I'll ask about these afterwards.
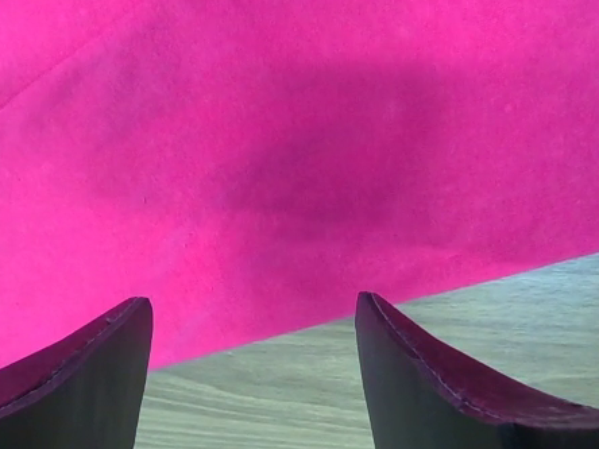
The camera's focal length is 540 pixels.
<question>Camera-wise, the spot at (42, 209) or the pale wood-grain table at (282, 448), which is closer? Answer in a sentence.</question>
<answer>The spot at (42, 209) is closest.</answer>
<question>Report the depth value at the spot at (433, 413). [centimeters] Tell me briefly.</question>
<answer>Depth: 8.0 centimeters.</answer>
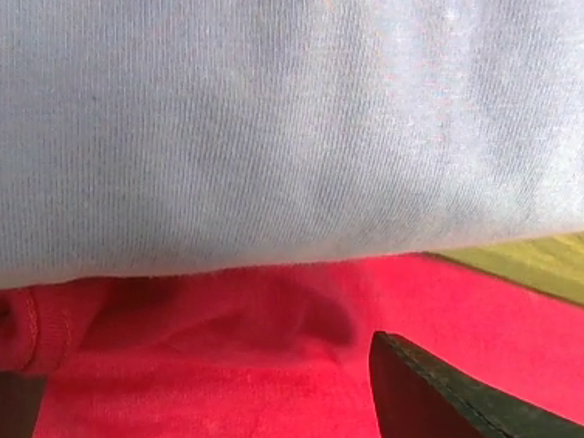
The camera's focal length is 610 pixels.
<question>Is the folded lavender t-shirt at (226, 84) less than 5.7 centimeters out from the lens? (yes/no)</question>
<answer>No</answer>
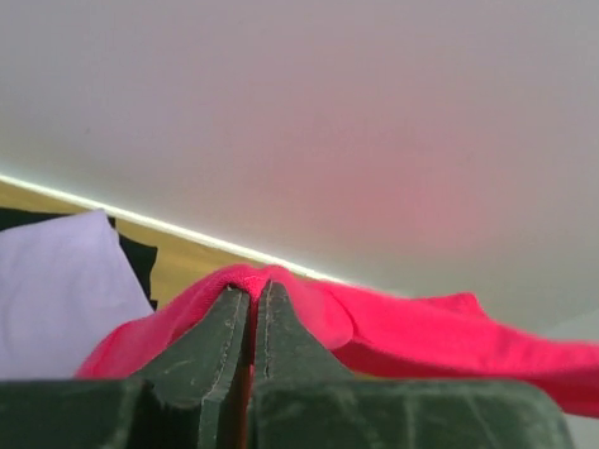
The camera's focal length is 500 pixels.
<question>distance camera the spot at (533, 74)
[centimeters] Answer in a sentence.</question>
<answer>It's 55.0 centimeters away.</answer>
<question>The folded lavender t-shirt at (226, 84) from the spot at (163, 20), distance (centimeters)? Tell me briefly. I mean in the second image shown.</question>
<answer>About 1.3 centimeters.</answer>
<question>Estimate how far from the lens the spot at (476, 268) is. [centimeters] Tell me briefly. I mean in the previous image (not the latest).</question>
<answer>Around 21.0 centimeters.</answer>
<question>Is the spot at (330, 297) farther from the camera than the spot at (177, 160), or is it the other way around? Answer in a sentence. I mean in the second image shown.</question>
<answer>The farther one is the spot at (330, 297).</answer>
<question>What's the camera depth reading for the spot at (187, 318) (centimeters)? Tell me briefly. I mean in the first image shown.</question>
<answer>Roughly 21.0 centimeters from the viewpoint.</answer>
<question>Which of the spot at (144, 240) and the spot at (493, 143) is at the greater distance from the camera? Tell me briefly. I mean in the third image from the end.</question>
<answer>Looks like the spot at (144, 240).</answer>
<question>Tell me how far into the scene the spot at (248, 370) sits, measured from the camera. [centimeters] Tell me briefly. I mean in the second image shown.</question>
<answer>Estimated at 17.6 centimeters.</answer>
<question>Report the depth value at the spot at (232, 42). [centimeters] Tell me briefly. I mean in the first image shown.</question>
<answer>15.8 centimeters or so.</answer>
